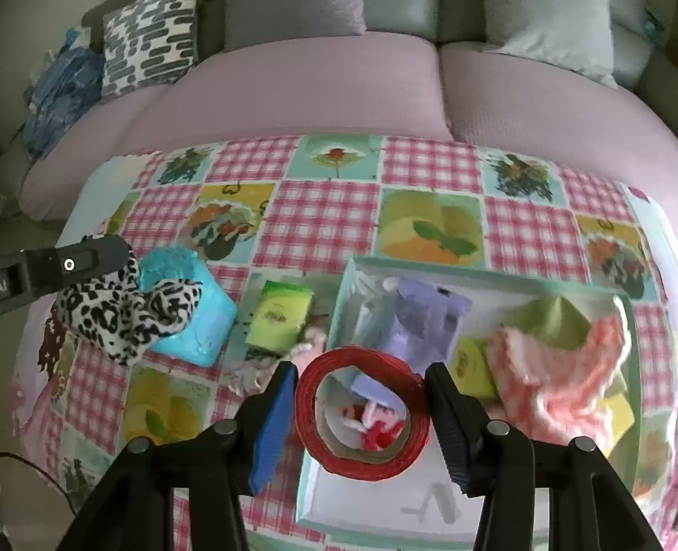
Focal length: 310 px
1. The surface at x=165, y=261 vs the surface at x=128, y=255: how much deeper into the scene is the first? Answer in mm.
Approx. 89 millimeters.
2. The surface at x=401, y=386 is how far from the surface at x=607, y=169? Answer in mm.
Approx. 527 millimeters.
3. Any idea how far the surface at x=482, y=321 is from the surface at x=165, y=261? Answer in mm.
Approx. 279 millimeters.
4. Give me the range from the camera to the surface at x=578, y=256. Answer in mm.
Approx. 269 millimeters.
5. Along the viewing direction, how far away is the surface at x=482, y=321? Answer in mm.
Approx. 252 millimeters.
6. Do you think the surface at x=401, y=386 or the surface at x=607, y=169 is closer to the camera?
The surface at x=401, y=386.
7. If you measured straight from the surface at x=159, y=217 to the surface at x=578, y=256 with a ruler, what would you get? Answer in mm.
Approx. 534 millimeters.
